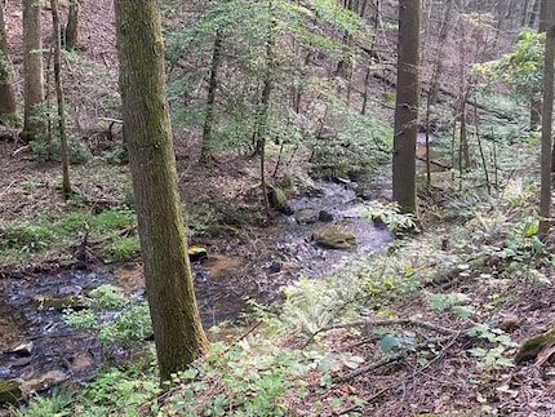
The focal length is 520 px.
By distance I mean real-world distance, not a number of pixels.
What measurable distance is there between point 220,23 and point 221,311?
657 centimetres

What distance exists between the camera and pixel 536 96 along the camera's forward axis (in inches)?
434

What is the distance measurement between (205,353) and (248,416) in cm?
152

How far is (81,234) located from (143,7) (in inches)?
284

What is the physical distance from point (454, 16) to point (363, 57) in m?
4.58

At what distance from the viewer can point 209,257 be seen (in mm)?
10871

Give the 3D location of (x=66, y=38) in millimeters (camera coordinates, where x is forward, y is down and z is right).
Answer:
(16984, -5702, -7069)

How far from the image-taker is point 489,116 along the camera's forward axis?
55.9 feet

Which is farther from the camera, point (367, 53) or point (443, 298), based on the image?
point (367, 53)

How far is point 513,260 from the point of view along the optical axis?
5.21 meters

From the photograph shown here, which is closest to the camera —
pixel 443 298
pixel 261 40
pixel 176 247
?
pixel 443 298

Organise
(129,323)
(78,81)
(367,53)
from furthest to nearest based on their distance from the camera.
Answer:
1. (367,53)
2. (78,81)
3. (129,323)

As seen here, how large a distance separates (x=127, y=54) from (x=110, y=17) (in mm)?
18433

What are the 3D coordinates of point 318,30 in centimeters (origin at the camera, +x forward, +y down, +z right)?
(1302, -439, 98)

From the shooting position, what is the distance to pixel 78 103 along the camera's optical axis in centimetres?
1420

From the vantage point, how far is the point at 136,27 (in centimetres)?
440

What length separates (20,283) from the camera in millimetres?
9122

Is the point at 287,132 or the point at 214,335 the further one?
the point at 287,132

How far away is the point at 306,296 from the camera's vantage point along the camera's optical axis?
19.9ft

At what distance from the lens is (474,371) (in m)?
3.42

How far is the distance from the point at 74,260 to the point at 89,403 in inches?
185

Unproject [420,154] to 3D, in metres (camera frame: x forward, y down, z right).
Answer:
(19.28, -1.95, 5.13)
